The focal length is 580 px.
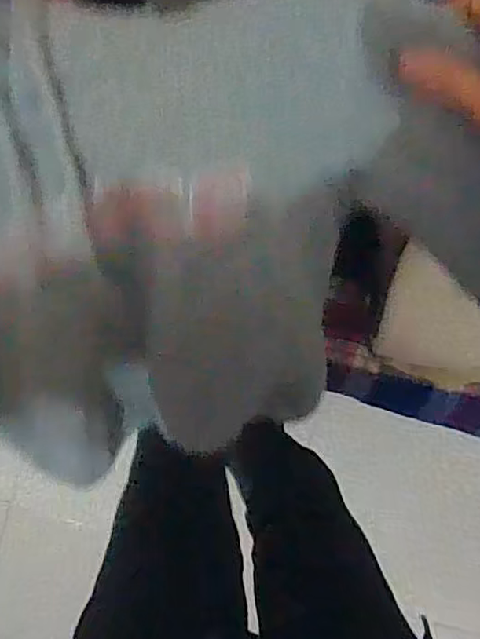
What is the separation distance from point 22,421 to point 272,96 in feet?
1.01

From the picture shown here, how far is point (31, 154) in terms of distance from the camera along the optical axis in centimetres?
30.2

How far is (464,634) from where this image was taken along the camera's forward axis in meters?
1.00

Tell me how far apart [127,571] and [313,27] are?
1.635ft

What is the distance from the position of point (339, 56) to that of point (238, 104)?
59mm

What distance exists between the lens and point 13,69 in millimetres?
276

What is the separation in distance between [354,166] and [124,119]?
5.59 inches

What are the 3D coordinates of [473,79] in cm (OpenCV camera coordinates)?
(11.8, -12.8, 29.7)

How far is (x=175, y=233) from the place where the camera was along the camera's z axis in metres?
0.34

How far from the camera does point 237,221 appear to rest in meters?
0.35

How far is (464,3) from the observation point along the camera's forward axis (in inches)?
11.58

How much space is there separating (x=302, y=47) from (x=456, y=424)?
2.207ft

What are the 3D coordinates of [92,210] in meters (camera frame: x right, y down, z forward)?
(-0.088, -0.068, 0.329)

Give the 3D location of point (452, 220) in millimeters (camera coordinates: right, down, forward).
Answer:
(135, -72, 391)

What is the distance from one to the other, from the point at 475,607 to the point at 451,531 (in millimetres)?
99

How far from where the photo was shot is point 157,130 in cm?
31.1

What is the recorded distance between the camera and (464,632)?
99.8 cm

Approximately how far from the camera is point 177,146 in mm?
315
